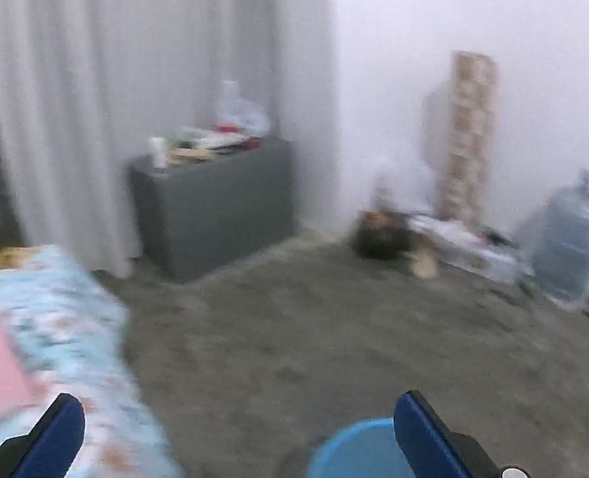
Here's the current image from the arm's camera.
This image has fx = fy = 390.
(1) camera to the grey cabinet distance pls
[m]
(Use "missing" if it's out of view.)
Solution: 1.27
(2) Camera-to-pixel x=427, y=25 range, in m?
Solution: 1.41
(3) How far is the patterned column from where the picture was taken, in m? (Use "missing" if it's out of view.)
Solution: 1.33
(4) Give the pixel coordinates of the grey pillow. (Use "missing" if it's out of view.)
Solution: missing
(5) Length of the straight line joining pixel x=352, y=164 and pixel x=312, y=196, in m?
Solution: 0.23
